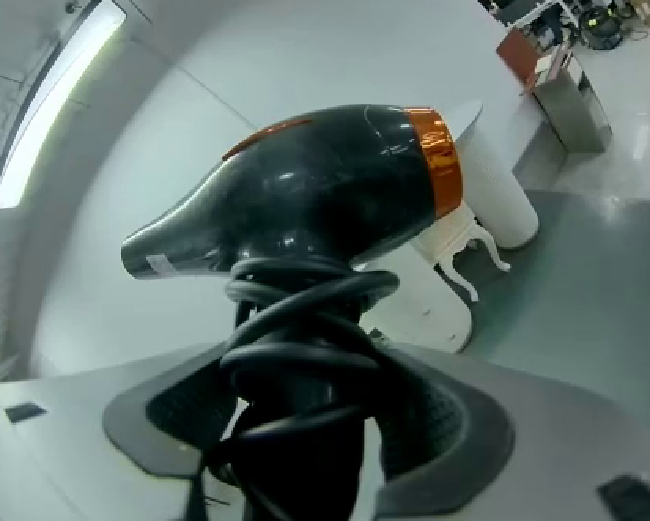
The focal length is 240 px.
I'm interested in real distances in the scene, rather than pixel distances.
Say how far the spot at (304, 103) is from the spot at (471, 230). Use a full sentence.
The spot at (304, 103) and the spot at (471, 230) sit about 107.6 centimeters from each other.

Measure the spot at (123, 200) to the spot at (183, 321), straight line. Use a full sentence.
The spot at (183, 321) lies at a distance from the spot at (123, 200) of about 84.6 centimeters.

The spot at (183, 321) — depth? Use a full sentence.
In camera coordinates, the spot at (183, 321) has a depth of 135.2 centimeters.

The spot at (82, 158) and the spot at (128, 112): distance? Use a full sentence.
The distance separating the spot at (82, 158) and the spot at (128, 112) is roughly 45.2 centimeters.

From where this photo was taken, how far away is the spot at (128, 112)? Use a full sentence.
The spot at (128, 112) is at a depth of 95.4 centimeters.

